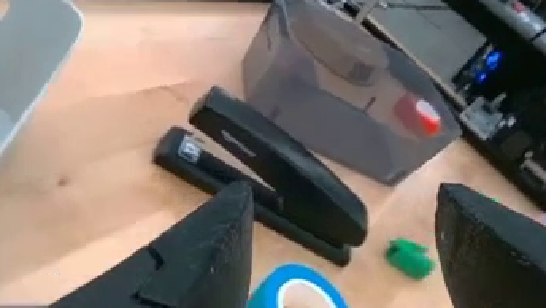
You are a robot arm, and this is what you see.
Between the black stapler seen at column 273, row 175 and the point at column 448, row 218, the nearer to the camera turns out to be the point at column 448, row 218.
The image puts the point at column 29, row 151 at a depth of 0.290 m.
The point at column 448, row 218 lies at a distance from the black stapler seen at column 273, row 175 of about 0.243 m.
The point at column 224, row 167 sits 0.347 m from the camera.
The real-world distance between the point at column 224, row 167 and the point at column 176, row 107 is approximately 0.078 m.
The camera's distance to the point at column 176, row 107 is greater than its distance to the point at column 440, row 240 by 0.293 m.
